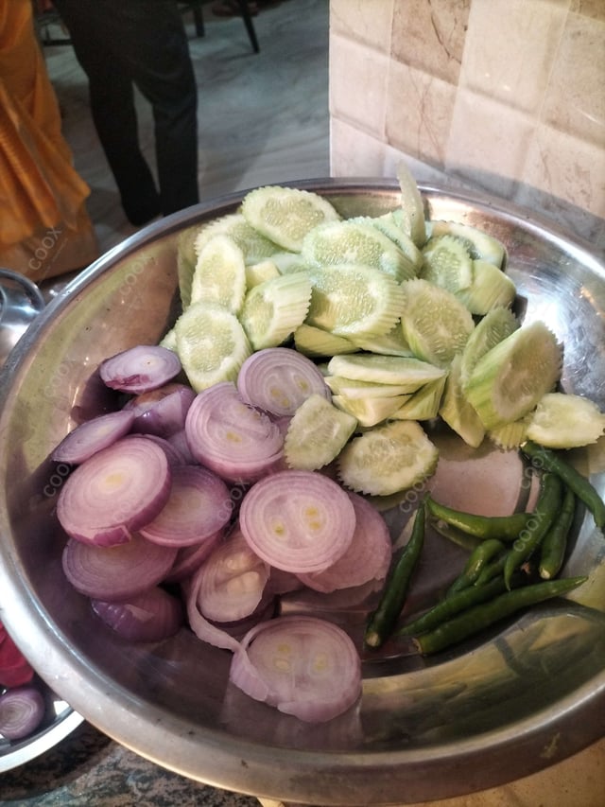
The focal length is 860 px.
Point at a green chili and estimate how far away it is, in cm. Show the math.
Position in the image: (492, 613)
Endpoints: (416, 645), (586, 577)
Size in pixels = √((586 - 416)² + (645 - 577)²) = 183 px
Actual size ≈ 8.2 cm
Depth = focal length · actual size / size in pixels = 860 · 8.2 / 183 = 38.5 cm
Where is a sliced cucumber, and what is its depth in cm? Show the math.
Position in the image: (386, 370)
Endpoints: (328, 364), (443, 375)
Size in pixels = √((443 - 328)² + (375 - 364)²) = 116 px
Actual size ≈ 5.8 cm
Depth = focal length · actual size / size in pixels = 860 · 5.8 / 116 = 43.0 cm
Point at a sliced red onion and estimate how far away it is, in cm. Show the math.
Position in the image: (299, 667)
Endpoints: (235, 652), (360, 683)
Size in pixels = √((360 - 235)² + (683 - 652)²) = 129 px
Actual size ≈ 5.5 cm
Depth = focal length · actual size / size in pixels = 860 · 5.5 / 129 = 36.7 cm
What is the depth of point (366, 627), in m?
0.396
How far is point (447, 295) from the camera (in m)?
0.458
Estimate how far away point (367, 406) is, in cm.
42.8
